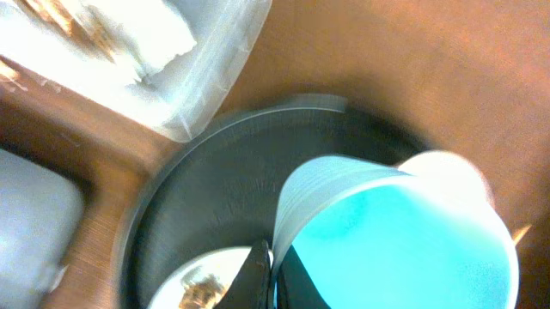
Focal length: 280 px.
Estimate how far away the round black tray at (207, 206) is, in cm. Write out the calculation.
True size ≈ 27.2 cm
Edge pixels: (122, 252), (360, 111)
Size in the image = √((360 - 122)² + (252 - 111)²) = 277 px
Distance from the camera = focal length × true size / size in the image = 280 × 27.2 / 277 = 27.5 cm
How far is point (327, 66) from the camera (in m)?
0.298
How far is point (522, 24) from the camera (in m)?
0.307
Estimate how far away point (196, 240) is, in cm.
28.5
